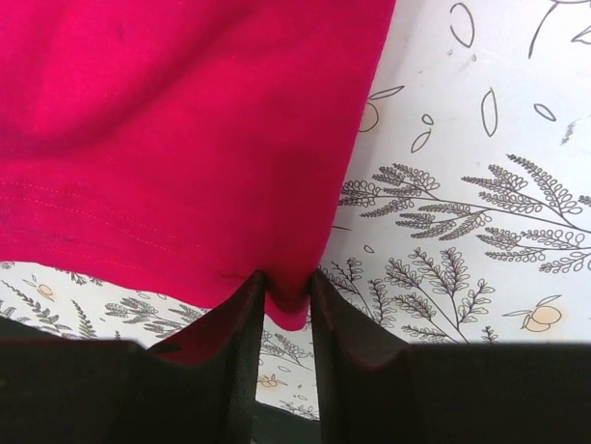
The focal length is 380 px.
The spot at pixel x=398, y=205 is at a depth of 0.127m.
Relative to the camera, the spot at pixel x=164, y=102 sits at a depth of 0.119m.
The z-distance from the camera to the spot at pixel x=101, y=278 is 0.175m.
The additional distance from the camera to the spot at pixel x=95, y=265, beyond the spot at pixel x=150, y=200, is 0.028m.
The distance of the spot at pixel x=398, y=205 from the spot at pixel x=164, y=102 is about 0.083m.
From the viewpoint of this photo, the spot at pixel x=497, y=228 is 0.123m away.
